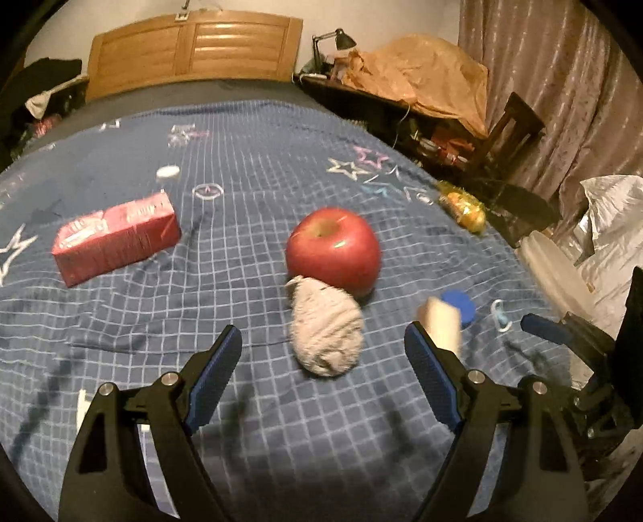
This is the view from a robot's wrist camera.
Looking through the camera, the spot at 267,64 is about 120.4 cm away.
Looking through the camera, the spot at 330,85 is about 103.6 cm away.
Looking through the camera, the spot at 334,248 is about 16.2 cm away.
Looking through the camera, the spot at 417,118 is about 122.5 cm away.
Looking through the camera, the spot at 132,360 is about 11.8 cm away.
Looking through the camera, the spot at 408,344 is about 10.7 cm away.
